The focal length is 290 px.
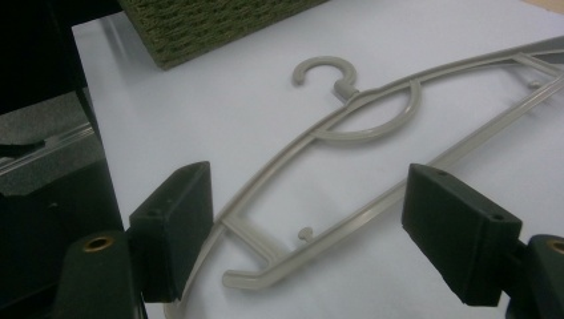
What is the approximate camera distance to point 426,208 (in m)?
0.088

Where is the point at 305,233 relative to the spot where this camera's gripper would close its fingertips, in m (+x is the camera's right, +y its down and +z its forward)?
(0.007, 0.042, 0.077)

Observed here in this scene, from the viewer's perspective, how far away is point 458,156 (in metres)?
0.204

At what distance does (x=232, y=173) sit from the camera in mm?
245

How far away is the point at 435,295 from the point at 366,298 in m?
0.041

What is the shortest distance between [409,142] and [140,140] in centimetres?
24.8

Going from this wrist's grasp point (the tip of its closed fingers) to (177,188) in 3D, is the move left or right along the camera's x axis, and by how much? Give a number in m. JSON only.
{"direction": "left", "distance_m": 0.038}

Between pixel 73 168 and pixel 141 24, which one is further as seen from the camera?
pixel 73 168

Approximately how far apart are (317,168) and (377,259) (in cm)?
8.4

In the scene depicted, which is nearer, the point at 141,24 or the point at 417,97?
the point at 417,97

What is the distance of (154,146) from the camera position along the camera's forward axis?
273 mm

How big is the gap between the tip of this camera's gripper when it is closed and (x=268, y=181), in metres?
0.126

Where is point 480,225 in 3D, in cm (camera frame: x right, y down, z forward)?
(4.7, 1.6, 6.8)

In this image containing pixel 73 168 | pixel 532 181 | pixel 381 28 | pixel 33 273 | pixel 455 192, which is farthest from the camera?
pixel 73 168

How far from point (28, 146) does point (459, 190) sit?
1.579 meters

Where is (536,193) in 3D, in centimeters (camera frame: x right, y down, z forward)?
(18.2, 2.4, 20.4)

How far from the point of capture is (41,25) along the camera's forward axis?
101.6 centimetres

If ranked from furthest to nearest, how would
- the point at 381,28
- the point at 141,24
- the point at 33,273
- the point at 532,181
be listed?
the point at 381,28 > the point at 141,24 > the point at 33,273 > the point at 532,181

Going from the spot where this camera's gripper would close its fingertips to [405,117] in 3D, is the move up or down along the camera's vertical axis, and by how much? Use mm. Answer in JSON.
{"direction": "up", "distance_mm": 43}

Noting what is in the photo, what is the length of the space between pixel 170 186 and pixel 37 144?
151.9cm

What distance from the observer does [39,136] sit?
4.090ft

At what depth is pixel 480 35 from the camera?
320mm

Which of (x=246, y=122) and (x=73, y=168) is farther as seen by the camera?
(x=73, y=168)

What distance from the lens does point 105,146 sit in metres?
0.280

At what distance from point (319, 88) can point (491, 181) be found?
0.169m

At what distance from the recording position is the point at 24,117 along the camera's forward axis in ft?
4.353

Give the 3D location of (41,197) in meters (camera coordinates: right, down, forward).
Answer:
(-0.326, 0.052, 0.391)
